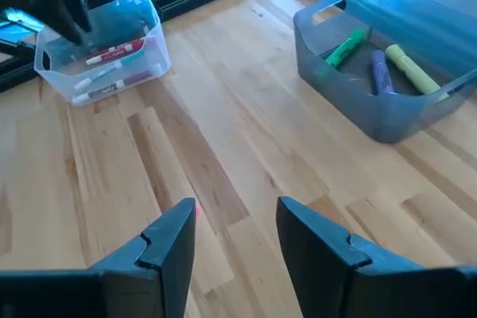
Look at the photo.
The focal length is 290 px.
Quick sanity check: is the green marker at pixel (357, 38) closer than 300 millimeters to the end effector tips?
Answer:
nope
I'm trying to aim at the yellow marker at pixel (425, 84) — tell me the sideways and up/down shift. Give it in mm. A rough figure will do.
Answer:
right: 243 millimeters, up: 21 millimeters
State the up/down offset of the purple marker at pixel (382, 79) from the gripper's pointing line in the end effector's frame. Give it in mm. A rough figure will do.
Answer:
up: 25 millimeters
What is the forward (approach-axis) distance from the jaw tips to the yellow marker at pixel (425, 84), in mm? A rough figure will do.
Answer:
255 millimeters
Determine if the end effector, advanced 120 millimeters along its pointing direction, would still be short of the purple marker at pixel (382, 79).
Answer:
yep
The gripper must shift which way to line up with the purple marker at pixel (382, 79), left or right?
Answer:
right
